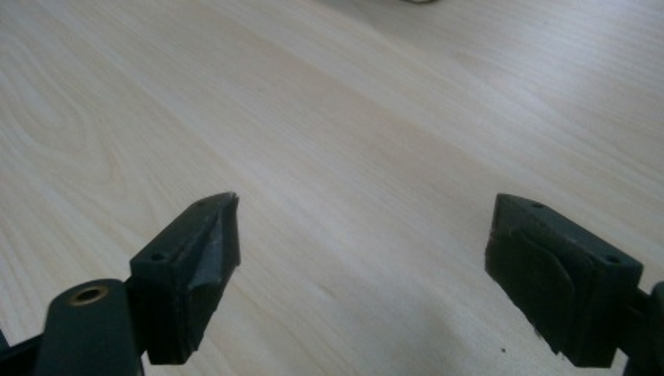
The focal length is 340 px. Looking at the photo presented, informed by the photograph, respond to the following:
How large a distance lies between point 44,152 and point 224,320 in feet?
0.467

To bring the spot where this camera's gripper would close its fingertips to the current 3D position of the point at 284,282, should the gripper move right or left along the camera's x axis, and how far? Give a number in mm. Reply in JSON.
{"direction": "left", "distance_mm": 28}

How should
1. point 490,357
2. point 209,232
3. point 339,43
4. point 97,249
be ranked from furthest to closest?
point 339,43 > point 97,249 > point 490,357 > point 209,232

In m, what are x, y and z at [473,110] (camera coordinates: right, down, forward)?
(0.078, -0.043, 0.187)

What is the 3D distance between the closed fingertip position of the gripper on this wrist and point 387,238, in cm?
4.4

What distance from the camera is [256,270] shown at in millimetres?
144

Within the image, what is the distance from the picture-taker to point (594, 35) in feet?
0.712

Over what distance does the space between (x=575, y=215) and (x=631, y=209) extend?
26 millimetres

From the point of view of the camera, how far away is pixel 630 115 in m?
0.182

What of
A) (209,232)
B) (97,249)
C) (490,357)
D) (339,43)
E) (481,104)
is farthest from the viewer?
(339,43)

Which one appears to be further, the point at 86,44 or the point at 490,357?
the point at 86,44

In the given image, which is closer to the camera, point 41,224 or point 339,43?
point 41,224

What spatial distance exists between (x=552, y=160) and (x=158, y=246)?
177mm

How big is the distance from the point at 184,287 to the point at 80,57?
0.236m

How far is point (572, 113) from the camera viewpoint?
7.22 inches

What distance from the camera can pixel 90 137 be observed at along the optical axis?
0.187 m

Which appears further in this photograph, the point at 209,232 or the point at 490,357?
the point at 490,357

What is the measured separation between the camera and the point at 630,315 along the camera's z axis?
0.063m

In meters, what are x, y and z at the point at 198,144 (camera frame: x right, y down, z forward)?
(-0.071, -0.023, 0.181)

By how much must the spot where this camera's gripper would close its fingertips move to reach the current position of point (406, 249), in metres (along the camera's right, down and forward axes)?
(0.023, 0.020, 0.034)

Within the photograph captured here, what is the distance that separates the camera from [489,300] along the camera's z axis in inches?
5.30

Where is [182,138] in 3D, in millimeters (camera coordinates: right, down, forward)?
(-81, -27, 184)

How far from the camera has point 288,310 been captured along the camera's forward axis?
135mm

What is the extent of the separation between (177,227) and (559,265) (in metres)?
0.082

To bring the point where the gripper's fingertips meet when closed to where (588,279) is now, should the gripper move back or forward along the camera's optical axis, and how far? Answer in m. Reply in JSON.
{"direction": "back", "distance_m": 0.048}

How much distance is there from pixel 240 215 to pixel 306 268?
41 mm

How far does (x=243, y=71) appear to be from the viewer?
0.210m
